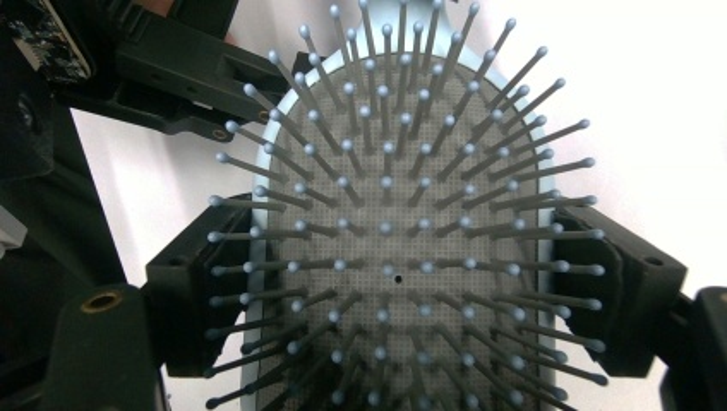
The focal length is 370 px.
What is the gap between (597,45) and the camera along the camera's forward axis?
148 millimetres

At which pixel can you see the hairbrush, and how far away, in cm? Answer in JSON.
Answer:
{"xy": [403, 257], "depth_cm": 7.7}

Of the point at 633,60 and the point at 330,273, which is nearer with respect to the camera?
the point at 330,273

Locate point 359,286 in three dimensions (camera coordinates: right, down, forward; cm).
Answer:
(0.0, 1.7, 7.7)

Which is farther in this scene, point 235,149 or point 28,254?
point 28,254

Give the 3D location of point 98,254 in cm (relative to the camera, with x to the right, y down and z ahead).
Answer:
(-13.9, 2.6, 19.5)

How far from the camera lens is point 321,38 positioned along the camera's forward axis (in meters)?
0.157

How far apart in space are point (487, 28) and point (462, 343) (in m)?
0.130

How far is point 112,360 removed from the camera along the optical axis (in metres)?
0.048

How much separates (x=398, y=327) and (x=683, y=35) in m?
0.167

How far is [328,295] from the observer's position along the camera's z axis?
0.075m

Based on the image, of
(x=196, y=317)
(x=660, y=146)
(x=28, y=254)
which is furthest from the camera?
(x=28, y=254)

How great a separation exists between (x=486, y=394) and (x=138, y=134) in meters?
0.168

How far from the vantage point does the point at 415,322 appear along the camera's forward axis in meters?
0.076

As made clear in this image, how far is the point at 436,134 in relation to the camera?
0.262ft

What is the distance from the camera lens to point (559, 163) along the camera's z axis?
0.149m

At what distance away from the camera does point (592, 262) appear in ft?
0.239

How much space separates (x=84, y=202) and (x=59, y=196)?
0.046 feet
